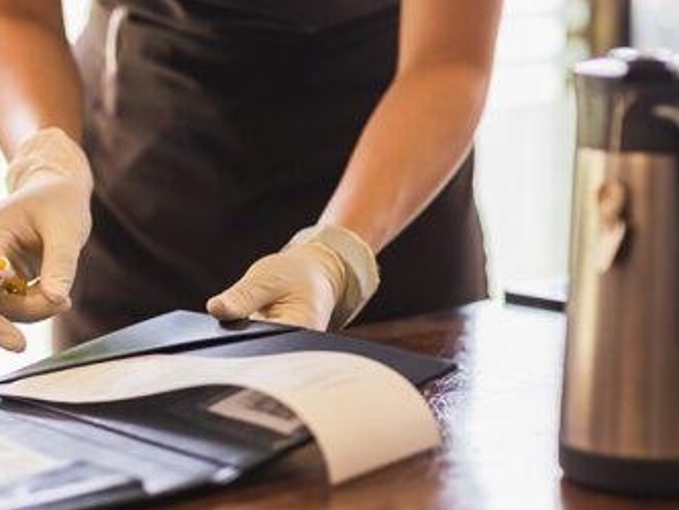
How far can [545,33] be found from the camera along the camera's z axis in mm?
3997

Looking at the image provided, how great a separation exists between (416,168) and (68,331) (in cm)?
46

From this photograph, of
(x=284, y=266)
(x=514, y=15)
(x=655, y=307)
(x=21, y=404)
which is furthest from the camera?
(x=514, y=15)

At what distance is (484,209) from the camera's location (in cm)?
396

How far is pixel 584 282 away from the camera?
3.38 feet

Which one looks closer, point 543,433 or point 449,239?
point 543,433

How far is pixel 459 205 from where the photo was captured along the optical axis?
195cm

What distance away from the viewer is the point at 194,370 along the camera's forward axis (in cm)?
115

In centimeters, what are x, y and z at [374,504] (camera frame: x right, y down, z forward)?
(2, 14, 102)

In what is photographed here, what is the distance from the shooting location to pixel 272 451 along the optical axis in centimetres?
106

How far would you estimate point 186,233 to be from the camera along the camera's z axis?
188 centimetres

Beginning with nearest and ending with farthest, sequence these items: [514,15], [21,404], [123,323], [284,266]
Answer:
[21,404], [284,266], [123,323], [514,15]

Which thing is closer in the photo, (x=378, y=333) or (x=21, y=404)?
(x=21, y=404)

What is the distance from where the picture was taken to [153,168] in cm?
190

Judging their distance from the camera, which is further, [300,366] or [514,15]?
[514,15]

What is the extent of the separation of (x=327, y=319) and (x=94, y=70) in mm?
654

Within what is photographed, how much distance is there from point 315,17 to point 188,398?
0.80 meters

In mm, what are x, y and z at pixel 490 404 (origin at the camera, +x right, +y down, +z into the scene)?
(100, 99, 1225)

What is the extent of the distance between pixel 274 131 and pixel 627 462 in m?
0.92

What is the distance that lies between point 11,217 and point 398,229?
0.40 m

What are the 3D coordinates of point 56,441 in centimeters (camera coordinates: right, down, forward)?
(-17, 11, 110)

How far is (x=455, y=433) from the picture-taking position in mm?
1153

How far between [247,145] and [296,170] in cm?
6
